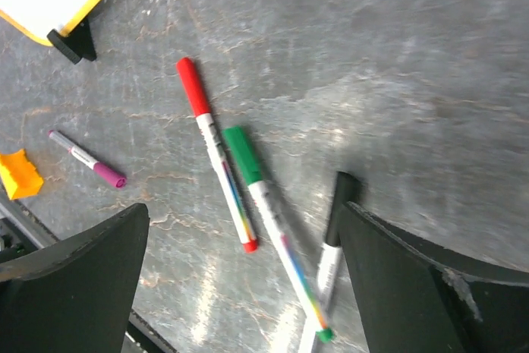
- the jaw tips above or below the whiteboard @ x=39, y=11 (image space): Below.
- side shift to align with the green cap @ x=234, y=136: Left by 7 millimetres.
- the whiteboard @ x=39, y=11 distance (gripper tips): 266 millimetres.
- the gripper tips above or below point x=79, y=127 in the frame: Below.
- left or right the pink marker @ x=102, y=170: Left.
